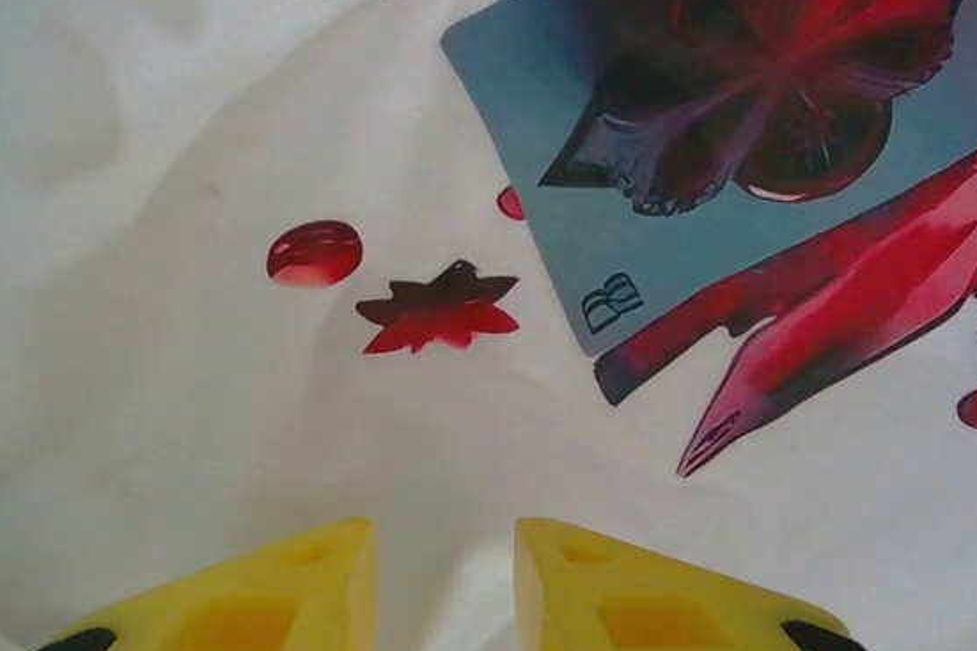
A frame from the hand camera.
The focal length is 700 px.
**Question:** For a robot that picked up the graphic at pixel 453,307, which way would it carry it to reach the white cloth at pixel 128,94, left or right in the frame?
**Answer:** Left.

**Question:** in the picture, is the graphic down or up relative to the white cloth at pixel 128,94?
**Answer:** Down.

